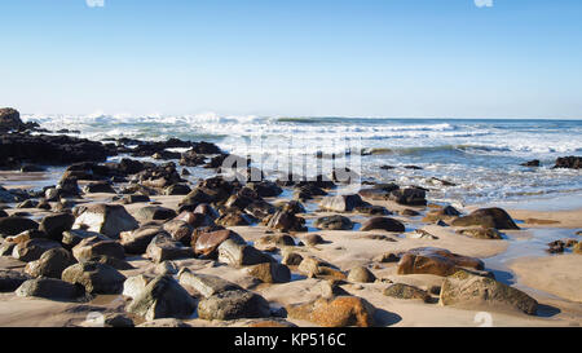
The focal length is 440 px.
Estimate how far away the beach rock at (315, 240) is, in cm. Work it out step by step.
Opposite edges: (303, 243), (323, 238)
Physical size ≈ 26.6 cm
Size in pixels = √((323 - 303)² + (243 - 238)²) = 21 px
Distance from the camera = focal length · physical size / size in pixels = 440 · 26.6 / 21 = 557.3 cm
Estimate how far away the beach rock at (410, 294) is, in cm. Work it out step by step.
Opposite edges: (383, 290), (432, 297)
Physical size ≈ 41.0 cm
Size in pixels = √((432 - 383)² + (297 - 290)²) = 49 px
Distance from the camera = focal length · physical size / size in pixels = 440 · 41.0 / 49 = 368.2 cm
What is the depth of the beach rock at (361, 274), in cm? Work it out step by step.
Opposite edges: (346, 277), (376, 277)
Physical size ≈ 28.5 cm
Size in pixels = 376 - 346 = 30 px
Distance from the camera = focal length · physical size / size in pixels = 440 · 28.5 / 30 = 418.0 cm
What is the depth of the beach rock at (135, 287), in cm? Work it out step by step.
Opposite edges: (144, 274), (125, 297)
Physical size ≈ 24.3 cm
Size in pixels = √((144 - 125)² + (297 - 274)²) = 30 px
Distance from the camera = focal length · physical size / size in pixels = 440 · 24.3 / 30 = 356.4 cm
